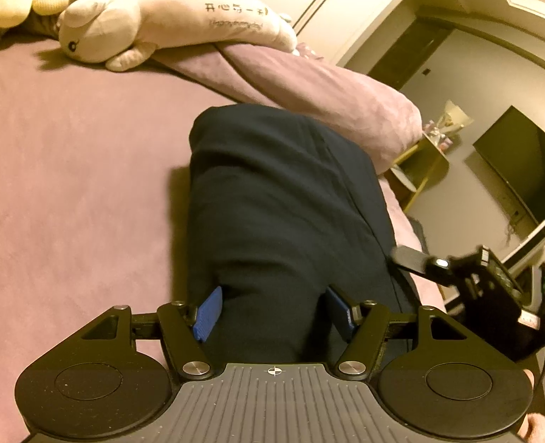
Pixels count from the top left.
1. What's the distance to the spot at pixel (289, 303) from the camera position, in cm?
14 centimeters
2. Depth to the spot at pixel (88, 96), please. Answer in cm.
31 centimeters
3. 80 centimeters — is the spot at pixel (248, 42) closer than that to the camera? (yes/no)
yes
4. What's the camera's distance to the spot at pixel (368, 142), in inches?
24 inches
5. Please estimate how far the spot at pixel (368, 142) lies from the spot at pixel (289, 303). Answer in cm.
59 centimeters
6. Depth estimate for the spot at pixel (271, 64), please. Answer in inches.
21 inches
